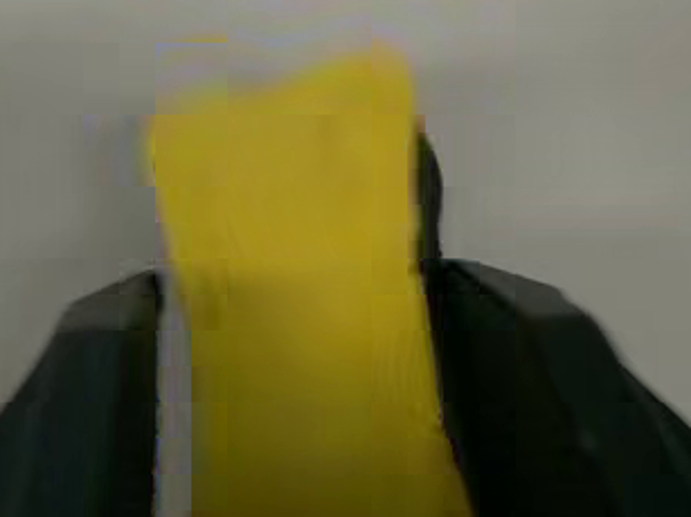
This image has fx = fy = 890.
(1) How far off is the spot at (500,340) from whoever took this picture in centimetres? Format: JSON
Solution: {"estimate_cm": 8.6}
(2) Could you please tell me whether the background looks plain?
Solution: Yes, the background is a plain greyish surface.
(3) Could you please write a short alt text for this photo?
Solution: Blurry view between dark gripper fingers
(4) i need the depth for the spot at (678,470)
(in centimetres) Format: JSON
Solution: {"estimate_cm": 7.1}
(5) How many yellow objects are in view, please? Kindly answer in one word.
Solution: One
